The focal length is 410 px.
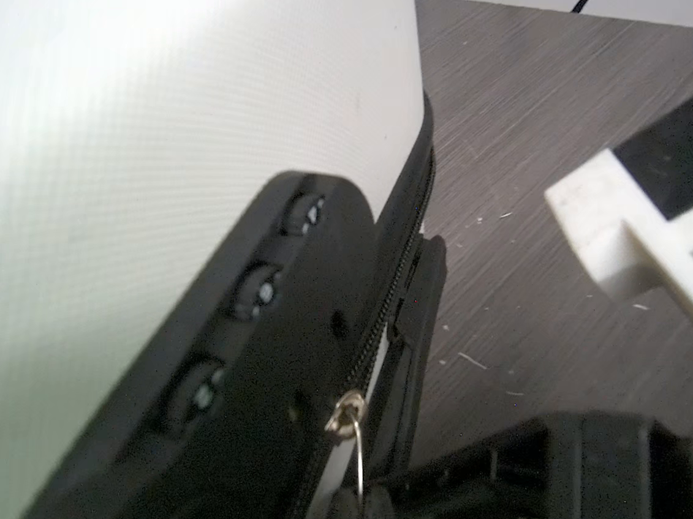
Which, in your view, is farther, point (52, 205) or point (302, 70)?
point (302, 70)

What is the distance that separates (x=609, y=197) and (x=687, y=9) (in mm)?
474

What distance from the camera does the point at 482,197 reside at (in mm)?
302

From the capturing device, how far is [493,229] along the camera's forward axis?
27.8 centimetres

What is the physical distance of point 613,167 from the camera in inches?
4.19

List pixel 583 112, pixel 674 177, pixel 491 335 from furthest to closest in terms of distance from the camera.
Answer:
pixel 583 112
pixel 491 335
pixel 674 177

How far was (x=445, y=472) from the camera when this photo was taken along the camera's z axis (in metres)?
0.108

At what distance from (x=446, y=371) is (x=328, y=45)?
166mm

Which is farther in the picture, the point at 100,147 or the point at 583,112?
the point at 583,112

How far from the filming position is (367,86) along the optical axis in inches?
4.97

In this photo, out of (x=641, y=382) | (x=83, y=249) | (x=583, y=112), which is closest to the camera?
(x=83, y=249)

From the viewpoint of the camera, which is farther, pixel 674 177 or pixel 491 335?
pixel 491 335

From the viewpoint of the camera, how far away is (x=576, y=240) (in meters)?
0.104

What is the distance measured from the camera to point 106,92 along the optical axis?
65 millimetres

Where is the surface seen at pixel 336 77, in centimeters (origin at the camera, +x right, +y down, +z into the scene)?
(-0.2, -4.4, 11.1)

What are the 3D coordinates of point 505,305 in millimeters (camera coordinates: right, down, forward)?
(93, 26, 237)

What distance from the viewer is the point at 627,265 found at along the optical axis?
0.325 feet

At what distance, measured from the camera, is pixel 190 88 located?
73 mm

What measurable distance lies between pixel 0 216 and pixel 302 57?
0.067 meters

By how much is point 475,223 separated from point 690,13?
0.354 metres

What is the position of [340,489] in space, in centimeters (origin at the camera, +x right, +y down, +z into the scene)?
(-0.1, 4.8, 8.9)

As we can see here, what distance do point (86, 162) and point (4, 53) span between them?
20 millimetres

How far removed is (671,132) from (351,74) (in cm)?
8.2
